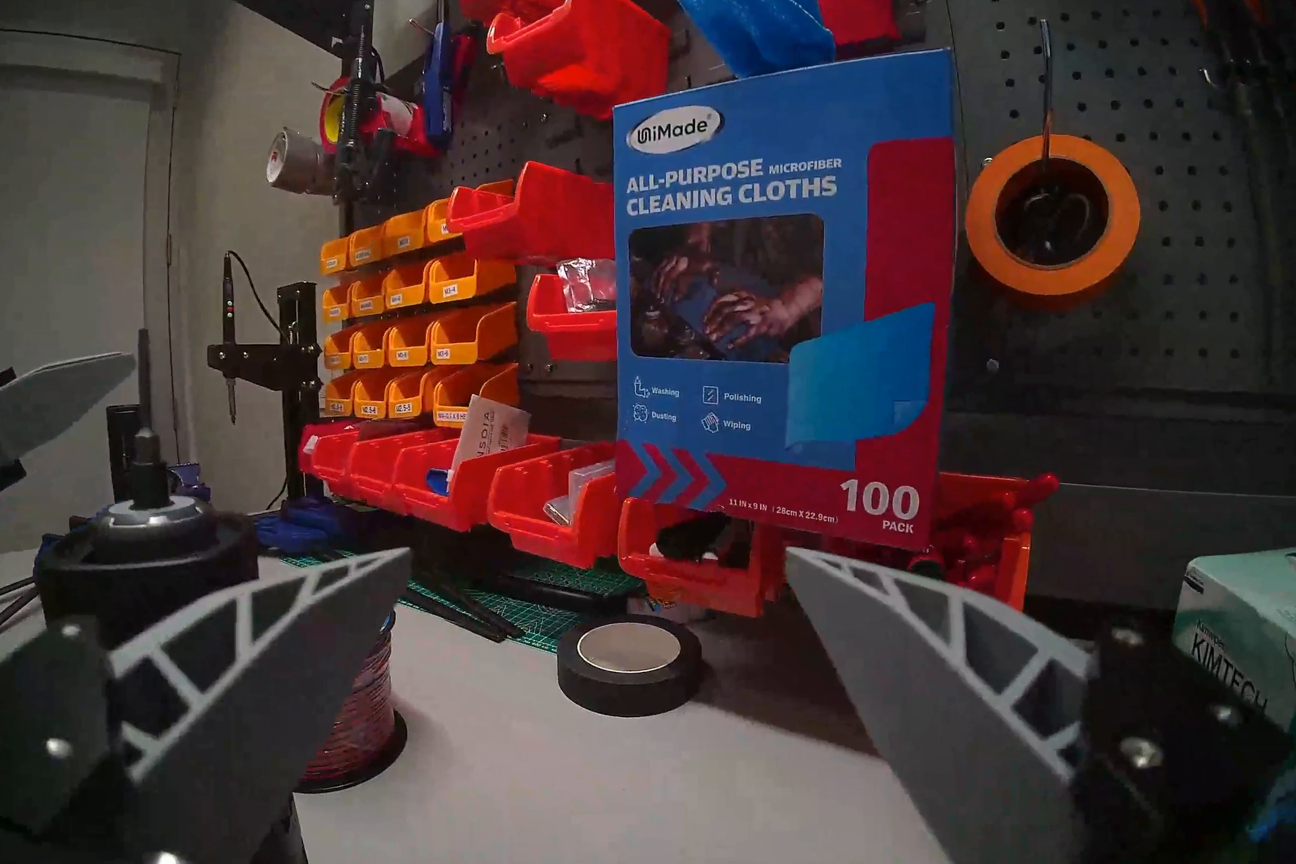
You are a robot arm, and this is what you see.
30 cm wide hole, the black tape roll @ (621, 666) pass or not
Yes.
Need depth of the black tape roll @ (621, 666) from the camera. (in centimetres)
About 39.8 cm.
